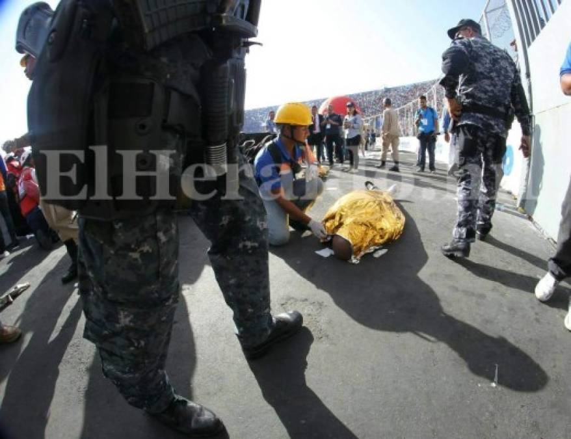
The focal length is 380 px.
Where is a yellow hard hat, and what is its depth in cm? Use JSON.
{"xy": [293, 114], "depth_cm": 261.8}
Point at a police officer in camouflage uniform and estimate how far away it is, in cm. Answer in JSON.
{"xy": [480, 127], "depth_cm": 229.1}
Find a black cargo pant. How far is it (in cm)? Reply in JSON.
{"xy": [153, 285], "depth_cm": 119.5}
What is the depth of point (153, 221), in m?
1.170
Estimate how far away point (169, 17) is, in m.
1.052
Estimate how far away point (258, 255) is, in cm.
149.5
